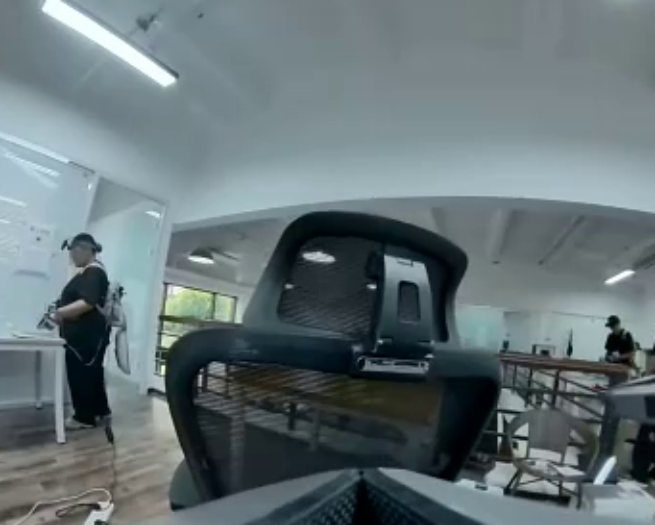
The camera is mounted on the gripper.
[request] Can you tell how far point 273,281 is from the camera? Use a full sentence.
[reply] Measured from the camera, point 273,281 is 0.38 meters away.
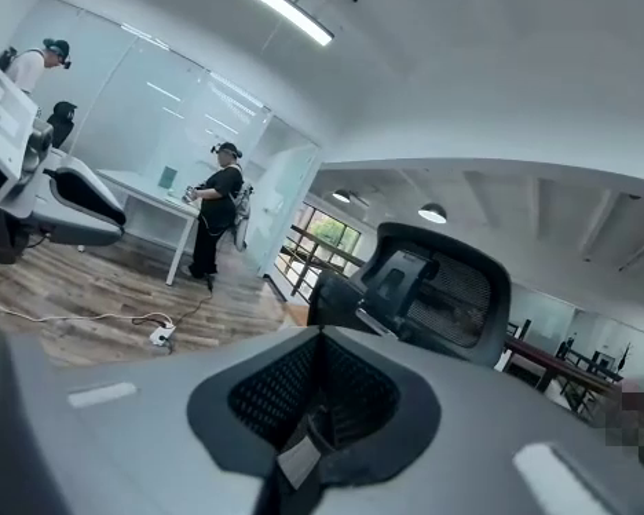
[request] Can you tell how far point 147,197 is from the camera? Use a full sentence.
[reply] Measured from the camera, point 147,197 is 1.38 meters away.
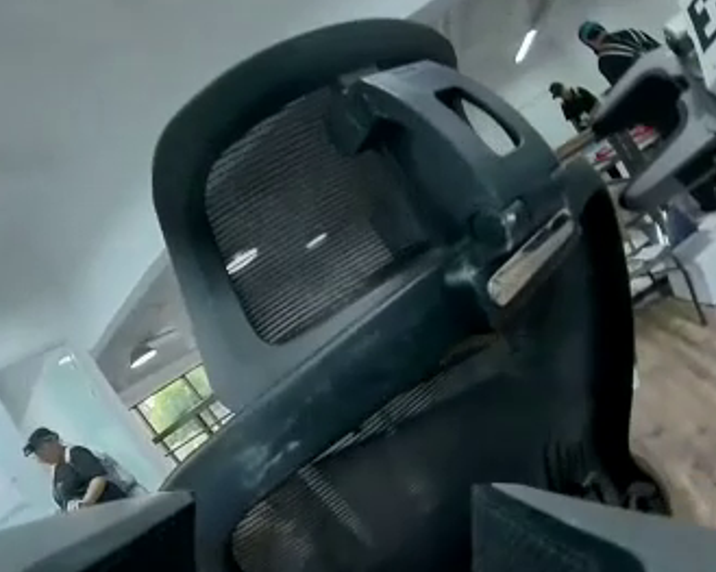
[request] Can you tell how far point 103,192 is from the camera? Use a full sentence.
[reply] Measured from the camera, point 103,192 is 2.33 meters away.
